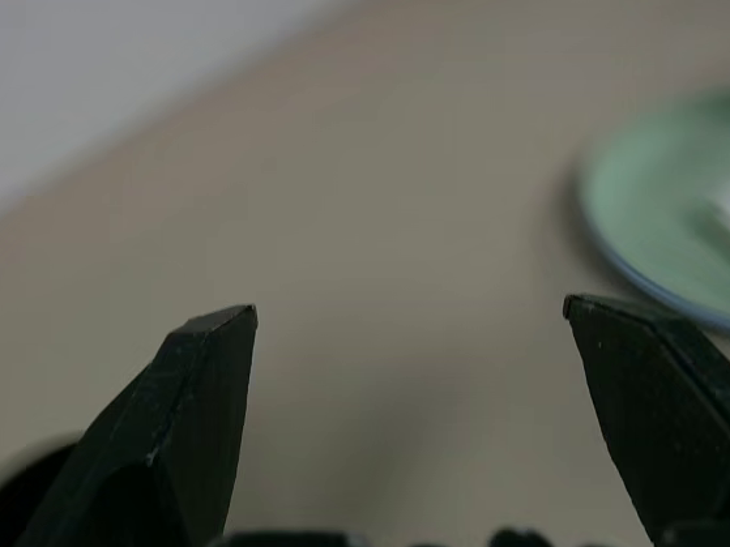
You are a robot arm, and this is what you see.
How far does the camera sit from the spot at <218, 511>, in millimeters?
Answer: Roughly 75 millimeters from the viewpoint.
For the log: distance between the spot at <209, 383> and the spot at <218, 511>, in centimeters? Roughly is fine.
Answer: That's roughly 2 centimeters.
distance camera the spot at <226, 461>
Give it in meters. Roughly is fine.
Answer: Its depth is about 0.08 meters.
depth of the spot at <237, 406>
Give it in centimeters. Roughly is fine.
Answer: Maybe 9 centimeters.
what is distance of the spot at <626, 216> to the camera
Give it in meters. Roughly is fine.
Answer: That's 0.32 meters.
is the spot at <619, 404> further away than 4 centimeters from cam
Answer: Yep.
